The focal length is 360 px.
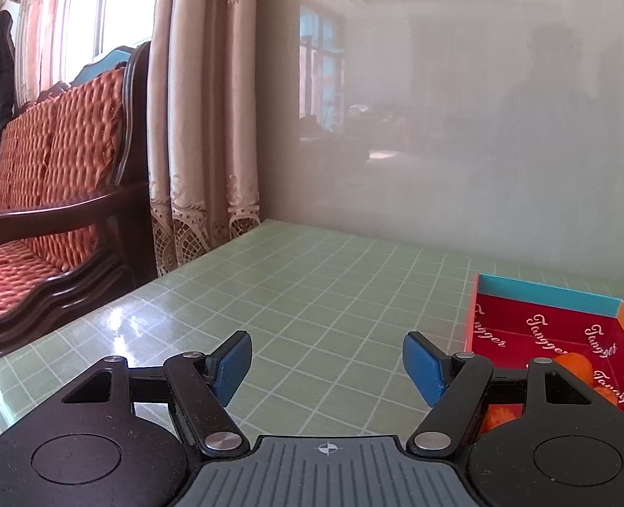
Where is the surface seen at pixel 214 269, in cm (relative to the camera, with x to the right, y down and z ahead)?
(-12.5, 2.0, 44.4)

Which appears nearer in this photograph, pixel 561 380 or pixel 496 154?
pixel 561 380

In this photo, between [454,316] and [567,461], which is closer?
[567,461]

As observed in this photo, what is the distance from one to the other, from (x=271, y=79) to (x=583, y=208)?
578 mm

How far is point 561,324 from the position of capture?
0.282 meters

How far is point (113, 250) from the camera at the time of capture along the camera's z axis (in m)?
0.677

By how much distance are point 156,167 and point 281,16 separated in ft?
1.191

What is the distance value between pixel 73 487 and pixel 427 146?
56.1cm

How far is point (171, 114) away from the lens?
1.778 feet

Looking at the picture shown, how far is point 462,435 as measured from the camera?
0.198 ft

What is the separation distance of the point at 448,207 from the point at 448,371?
0.474m

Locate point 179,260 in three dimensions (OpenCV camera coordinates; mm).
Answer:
(-242, 13, 624)

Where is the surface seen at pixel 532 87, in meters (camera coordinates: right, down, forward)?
(0.318, -0.242, 0.404)

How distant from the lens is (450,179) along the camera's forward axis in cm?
51.2

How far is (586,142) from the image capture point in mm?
386

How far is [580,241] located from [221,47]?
0.683 meters

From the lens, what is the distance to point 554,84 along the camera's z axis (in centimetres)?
38.4

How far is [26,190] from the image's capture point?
94.4 centimetres

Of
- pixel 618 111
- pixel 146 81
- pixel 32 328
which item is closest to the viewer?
pixel 618 111

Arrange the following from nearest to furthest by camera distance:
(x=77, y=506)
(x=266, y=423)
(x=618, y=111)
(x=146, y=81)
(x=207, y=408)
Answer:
(x=77, y=506), (x=207, y=408), (x=266, y=423), (x=618, y=111), (x=146, y=81)

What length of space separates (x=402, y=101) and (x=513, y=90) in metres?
0.177

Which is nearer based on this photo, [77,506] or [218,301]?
[77,506]

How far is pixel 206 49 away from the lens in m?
0.537
